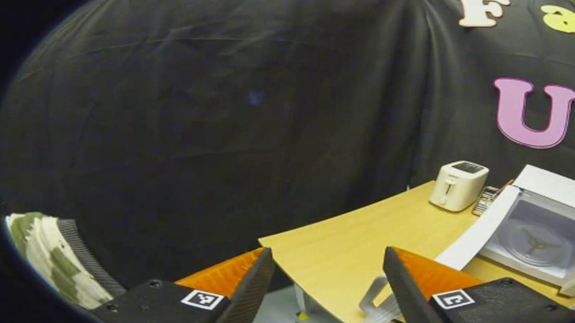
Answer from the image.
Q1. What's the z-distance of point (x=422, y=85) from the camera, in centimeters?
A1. 73.8

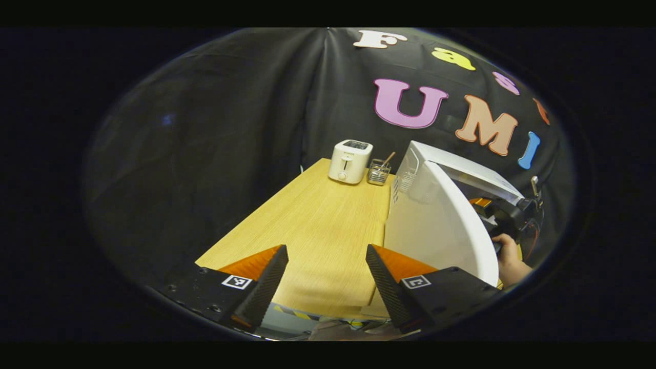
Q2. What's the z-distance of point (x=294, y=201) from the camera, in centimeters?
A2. 45.6

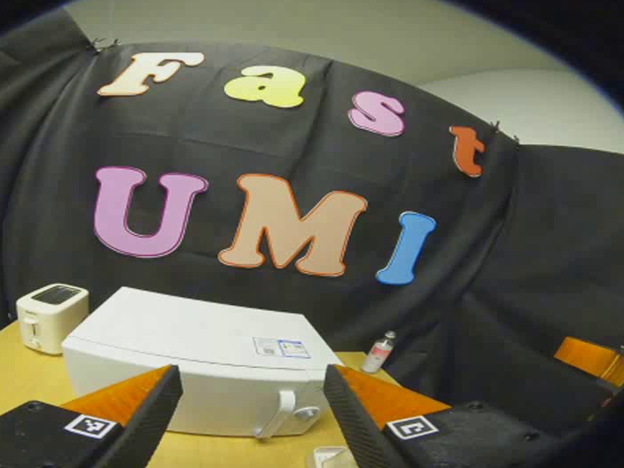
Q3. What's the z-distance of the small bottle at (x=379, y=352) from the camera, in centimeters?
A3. 69.2

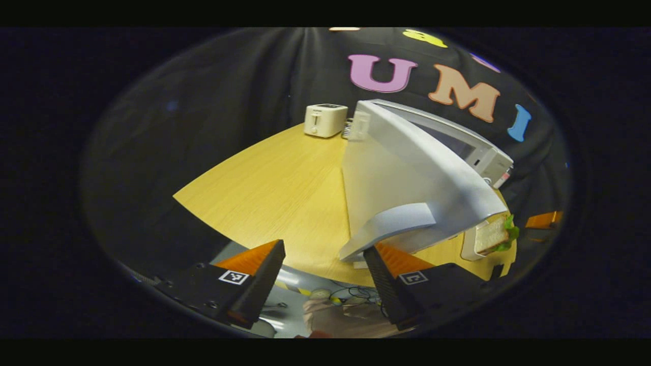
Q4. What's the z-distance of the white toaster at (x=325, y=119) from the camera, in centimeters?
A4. 56.3

